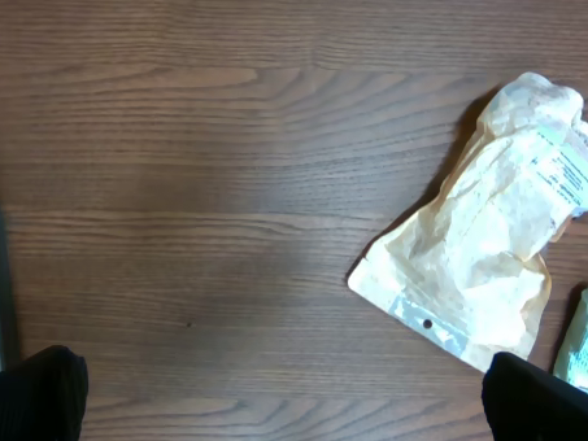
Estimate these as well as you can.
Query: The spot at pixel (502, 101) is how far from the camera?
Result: Approximately 13.0 inches.
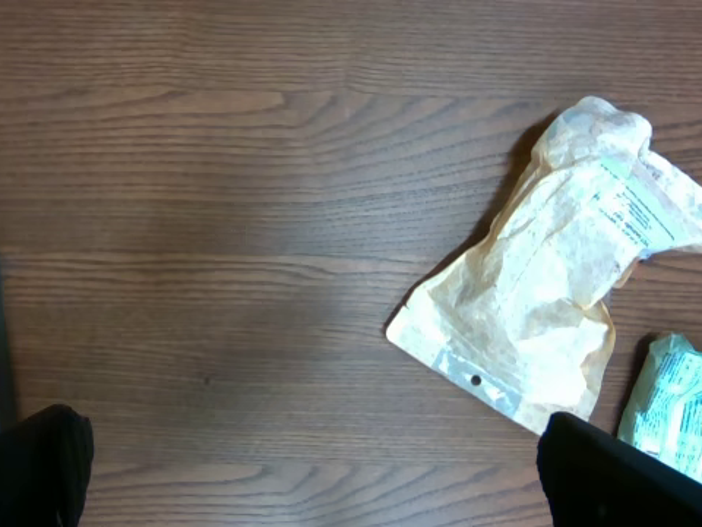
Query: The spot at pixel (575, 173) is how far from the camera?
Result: Approximately 12.7 inches.
